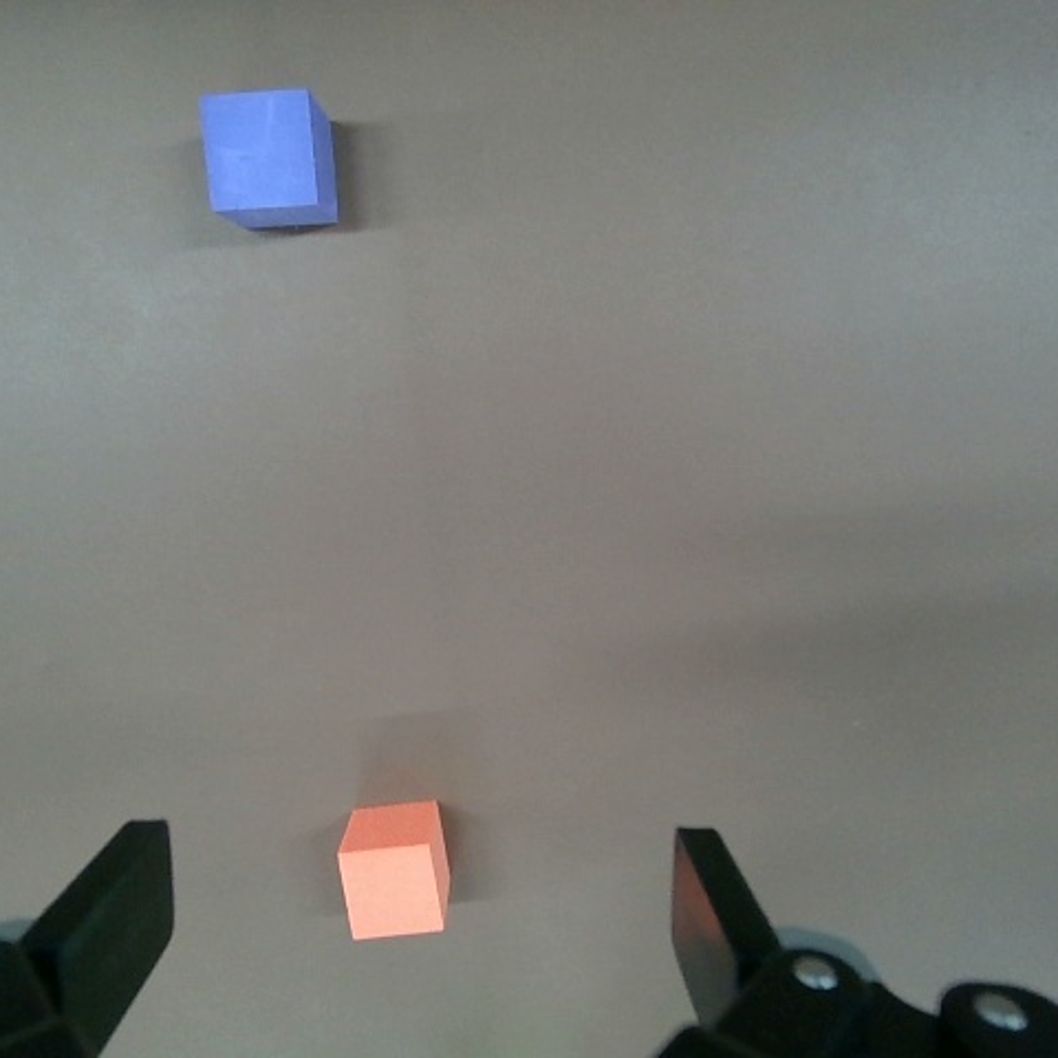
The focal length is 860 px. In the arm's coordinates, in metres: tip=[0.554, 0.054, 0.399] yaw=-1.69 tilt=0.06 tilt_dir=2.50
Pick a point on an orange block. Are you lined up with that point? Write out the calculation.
Orange block: pixel (395, 869)
Going straight down, the gripper lands at: (480, 523)
Error right in the picture ~ -0.056 m
Error up in the picture ~ -0.215 m
Picture right, in the arm's axes = (cos(yaw), sin(yaw)) = (cos(-1.69), sin(-1.69)) = (-0.119, -0.993)
Picture up, in the arm's axes = (-sin(yaw), cos(yaw)) = (0.993, -0.119)
Move = error right * picture right + error up * picture up = -0.056 * (-0.119, -0.993) + (-0.215) * (0.993, -0.119) = (-0.207, 0.081) m
Goal = tip + move = (0.554, 0.054) + (-0.207, 0.081) = (0.347, 0.135) m
Distance to move = sqrt((-0.207)**2 + 0.081**2) = 0.222 m
Lined up (within 0.02 m)? 0.222 >= 0.02, so no
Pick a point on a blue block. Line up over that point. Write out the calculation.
Blue block: pixel (267, 142)
Going straight down, the gripper lands at: (480, 523)
Error right in the picture ~ -0.110 m
Error up in the picture ~ 0.219 m
Picture right, in the arm's axes = (cos(yaw), sin(yaw)) = (cos(-1.69), sin(-1.69)) = (-0.119, -0.993)
Picture up, in the arm's axes = (-sin(yaw), cos(yaw)) = (0.993, -0.119)
Move = error right * picture right + error up * picture up = -0.110 * (-0.119, -0.993) + 0.219 * (0.993, -0.119) = (0.231, 0.083) m
Goal = tip + move = (0.554, 0.054) + (0.231, 0.083) = (0.785, 0.137) m
Distance to move = sqrt(0.231**2 + 0.083**2) = 0.245 m
Lined up before moving (within 0.02 m)? 0.245 >= 0.02, so no
